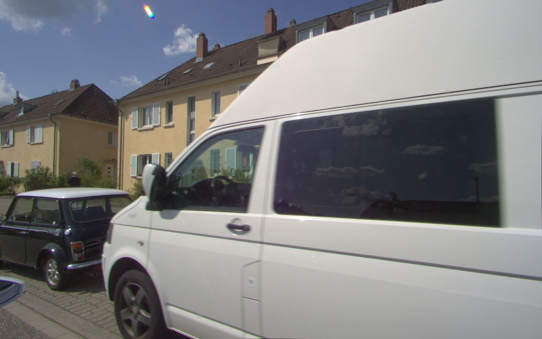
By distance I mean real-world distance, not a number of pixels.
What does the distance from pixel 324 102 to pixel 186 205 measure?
4.23 feet

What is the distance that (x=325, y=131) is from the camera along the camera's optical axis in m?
1.69

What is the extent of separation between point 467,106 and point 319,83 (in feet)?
2.69

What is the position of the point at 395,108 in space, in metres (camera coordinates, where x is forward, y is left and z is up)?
(1.40, -0.63, 0.32)

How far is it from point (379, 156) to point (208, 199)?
175 cm

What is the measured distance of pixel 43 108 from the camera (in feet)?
83.0

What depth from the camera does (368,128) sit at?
1.56 m

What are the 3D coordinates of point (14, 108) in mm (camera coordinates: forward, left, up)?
(31198, 28870, 7173)

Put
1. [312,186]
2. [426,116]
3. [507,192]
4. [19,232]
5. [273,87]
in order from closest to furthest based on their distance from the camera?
[507,192], [426,116], [312,186], [273,87], [19,232]

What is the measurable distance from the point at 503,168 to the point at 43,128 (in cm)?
2958

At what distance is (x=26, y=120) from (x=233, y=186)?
3026 cm

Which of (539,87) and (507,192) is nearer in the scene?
(507,192)

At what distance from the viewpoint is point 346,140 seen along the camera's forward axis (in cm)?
163

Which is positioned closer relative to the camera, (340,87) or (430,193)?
(430,193)

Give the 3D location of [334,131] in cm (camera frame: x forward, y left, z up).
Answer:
(163, -38, 24)

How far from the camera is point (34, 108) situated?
88.0 feet

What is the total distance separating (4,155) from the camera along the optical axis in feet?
85.7

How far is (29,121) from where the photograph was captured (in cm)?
2390

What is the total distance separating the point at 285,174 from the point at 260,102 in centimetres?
61

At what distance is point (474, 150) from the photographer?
125cm

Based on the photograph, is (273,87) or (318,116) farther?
(273,87)

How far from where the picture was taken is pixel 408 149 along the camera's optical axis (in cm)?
140

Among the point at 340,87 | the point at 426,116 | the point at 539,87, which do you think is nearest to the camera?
the point at 539,87
